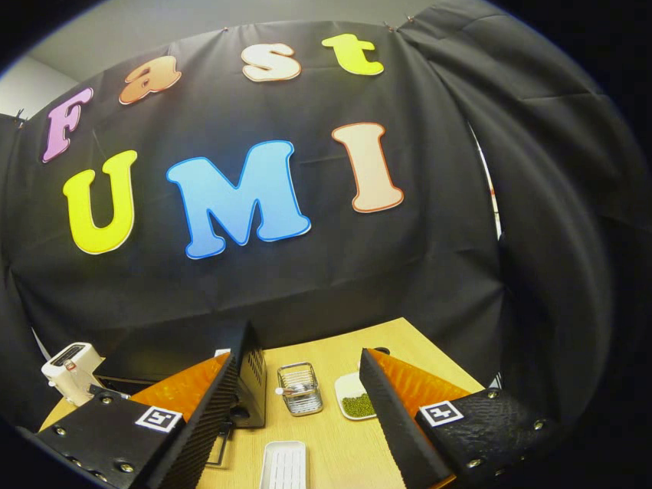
How far does the surface at 296,191 sit from the surface at 259,352? Reply in plain English.
=> The surface at 296,191 lies at a distance from the surface at 259,352 of about 482 millimeters.
Need depth of the surface at 296,191 from the camera. Reply in plain English.
=> As far as I can tell, the surface at 296,191 is 646 millimeters from the camera.
What's the camera depth reading for the surface at 201,190? Reply in plain English.
=> The surface at 201,190 has a depth from the camera of 584 millimeters.
